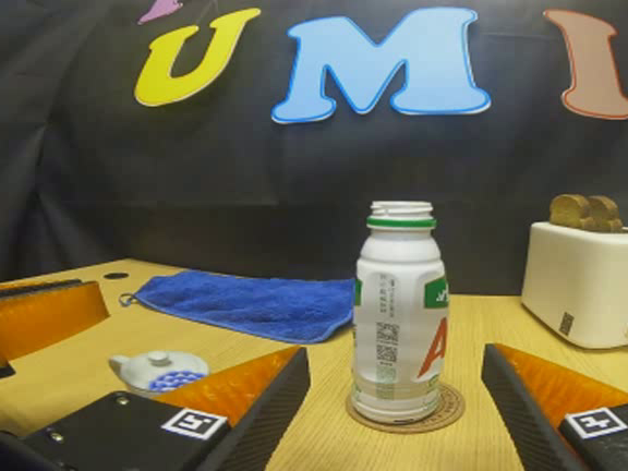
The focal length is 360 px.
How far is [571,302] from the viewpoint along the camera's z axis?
12.14 inches

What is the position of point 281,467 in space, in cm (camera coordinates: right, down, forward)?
(-2.6, 15.8, 17.4)

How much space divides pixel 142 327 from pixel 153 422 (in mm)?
406

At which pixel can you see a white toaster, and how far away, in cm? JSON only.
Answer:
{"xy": [603, 284], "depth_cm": 25.8}

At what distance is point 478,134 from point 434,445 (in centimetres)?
49.6

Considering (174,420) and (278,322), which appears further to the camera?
(278,322)

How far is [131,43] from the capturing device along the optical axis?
73.3 centimetres

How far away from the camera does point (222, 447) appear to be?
0.072 metres

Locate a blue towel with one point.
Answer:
[244, 305]

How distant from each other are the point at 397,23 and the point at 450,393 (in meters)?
0.645

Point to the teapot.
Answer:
(159, 367)

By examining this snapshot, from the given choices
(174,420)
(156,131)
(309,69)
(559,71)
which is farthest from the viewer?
(156,131)

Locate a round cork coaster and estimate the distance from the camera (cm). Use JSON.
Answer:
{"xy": [443, 415], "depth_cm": 21.6}

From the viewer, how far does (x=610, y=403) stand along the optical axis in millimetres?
68

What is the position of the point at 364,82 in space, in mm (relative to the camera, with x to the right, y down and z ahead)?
(79, -300, 563)

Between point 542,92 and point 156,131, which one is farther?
point 156,131

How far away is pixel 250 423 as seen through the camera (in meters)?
0.084

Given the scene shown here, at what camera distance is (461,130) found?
20.08 inches

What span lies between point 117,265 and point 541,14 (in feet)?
3.563

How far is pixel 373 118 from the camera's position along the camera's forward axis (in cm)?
56.4

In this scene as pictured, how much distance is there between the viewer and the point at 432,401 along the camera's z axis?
0.212 m

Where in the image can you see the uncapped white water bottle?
(397, 327)
